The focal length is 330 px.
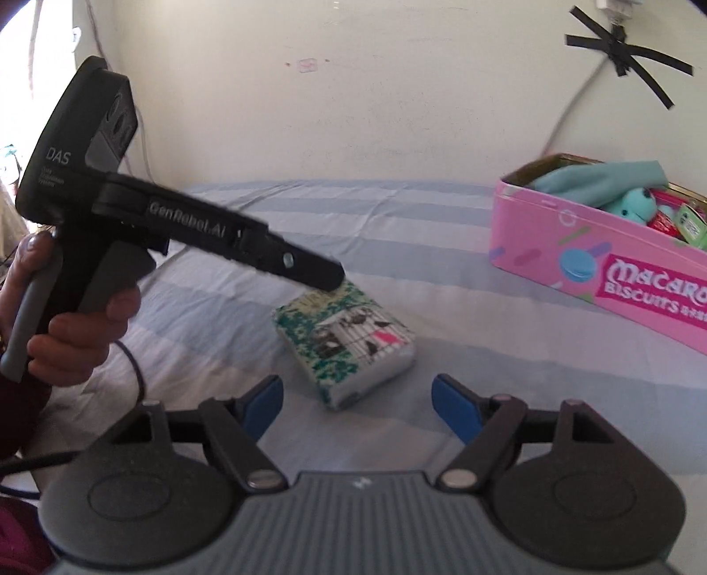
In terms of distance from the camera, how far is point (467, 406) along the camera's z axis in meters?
0.102

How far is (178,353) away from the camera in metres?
0.213

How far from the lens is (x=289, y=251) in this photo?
0.139 metres

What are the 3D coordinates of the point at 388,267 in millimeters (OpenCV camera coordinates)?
(22, -30, 274)

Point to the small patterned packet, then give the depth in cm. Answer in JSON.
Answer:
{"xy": [344, 340], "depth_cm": 17.0}

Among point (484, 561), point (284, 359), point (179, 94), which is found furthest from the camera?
point (179, 94)

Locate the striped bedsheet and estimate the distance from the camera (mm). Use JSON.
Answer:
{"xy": [353, 229], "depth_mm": 345}

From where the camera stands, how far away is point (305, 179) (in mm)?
577

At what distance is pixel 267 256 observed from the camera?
13.4cm

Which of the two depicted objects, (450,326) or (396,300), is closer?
(450,326)

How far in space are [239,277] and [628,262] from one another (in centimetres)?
31.9

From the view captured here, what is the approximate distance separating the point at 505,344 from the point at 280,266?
5.49 inches

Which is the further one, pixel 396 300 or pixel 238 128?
pixel 238 128

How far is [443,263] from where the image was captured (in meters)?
0.272

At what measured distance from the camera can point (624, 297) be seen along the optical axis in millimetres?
183

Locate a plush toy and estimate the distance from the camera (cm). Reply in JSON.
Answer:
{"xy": [632, 205], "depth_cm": 21.3}

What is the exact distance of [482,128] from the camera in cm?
42.3

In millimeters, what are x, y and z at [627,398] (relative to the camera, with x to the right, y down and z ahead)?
(154, 55, 139)

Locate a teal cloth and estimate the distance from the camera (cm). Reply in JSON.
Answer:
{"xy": [597, 177], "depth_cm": 22.4}

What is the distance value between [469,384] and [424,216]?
235 millimetres

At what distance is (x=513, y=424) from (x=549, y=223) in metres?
0.184

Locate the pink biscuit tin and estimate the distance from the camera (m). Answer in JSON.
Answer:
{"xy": [588, 270], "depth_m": 0.197}
